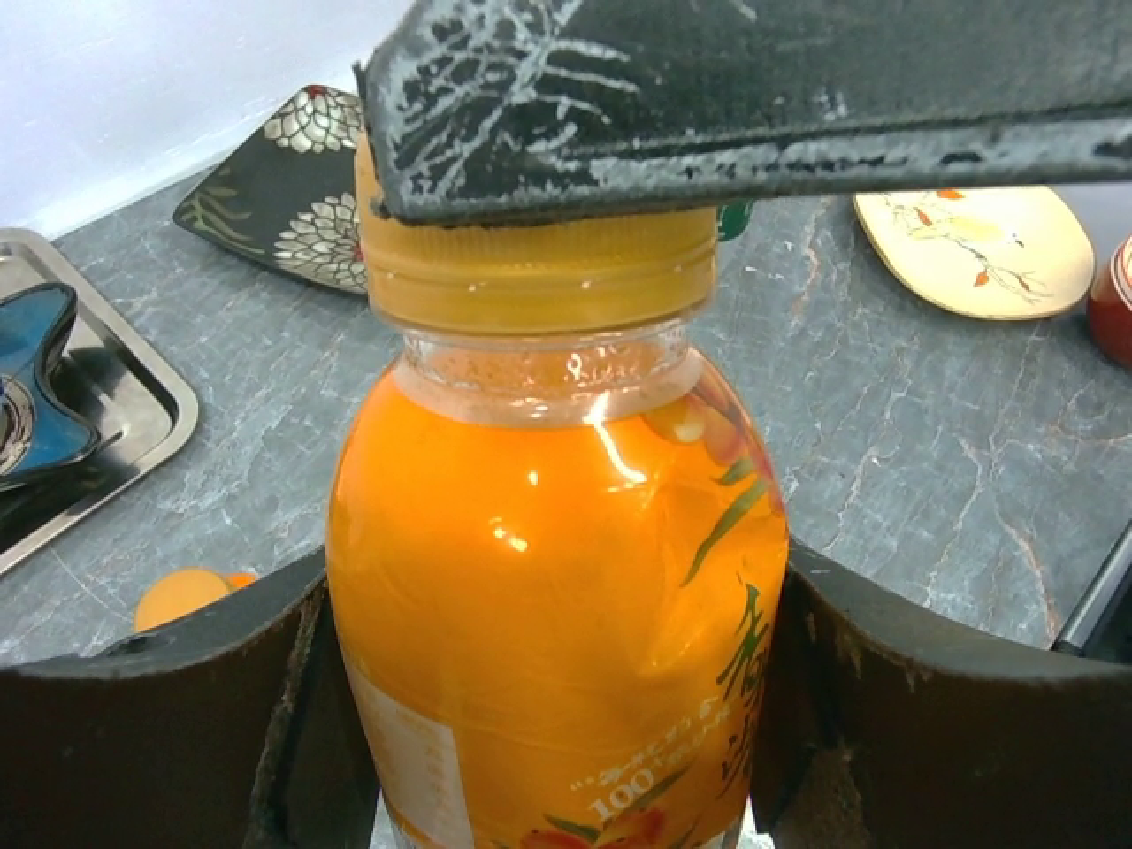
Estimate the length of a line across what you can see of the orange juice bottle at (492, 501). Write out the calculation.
Actual size ≈ 5.7 cm
Edge pixels: (333, 489), (786, 525)
Size in the image = sqrt((786 - 333)^2 + (525 - 489)^2) = 454 px
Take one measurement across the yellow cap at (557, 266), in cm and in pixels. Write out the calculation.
Actual size ≈ 3.8 cm
Edge pixels: (361, 226), (708, 297)
Size in the image = sqrt((708 - 361)^2 + (297 - 226)^2) = 354 px
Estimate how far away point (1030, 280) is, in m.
0.568
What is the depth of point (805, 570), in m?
0.097
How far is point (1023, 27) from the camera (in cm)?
4.9
